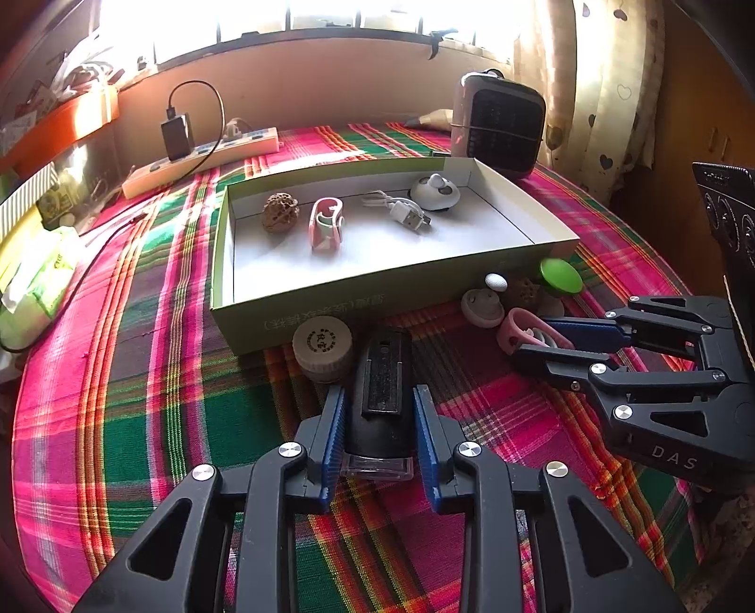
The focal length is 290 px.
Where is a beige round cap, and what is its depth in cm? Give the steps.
Pixel: (322, 346)
Opposite edges: (294, 355), (352, 343)
Size in pixels = sqrt((352 - 294)^2 + (355 - 343)^2) = 59 px
Actual size: about 2.6 cm
Distance = focal length * actual size / size in pixels = 290 * 2.6 / 59 = 12.8 cm
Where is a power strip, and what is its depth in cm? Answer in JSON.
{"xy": [203, 157], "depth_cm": 30.6}
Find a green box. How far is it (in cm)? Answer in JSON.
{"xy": [377, 287], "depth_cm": 13.6}
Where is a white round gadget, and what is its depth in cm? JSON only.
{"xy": [436, 190], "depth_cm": 22.9}
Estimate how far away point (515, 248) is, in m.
0.147
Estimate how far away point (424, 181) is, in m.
0.238
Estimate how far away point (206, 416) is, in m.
0.117
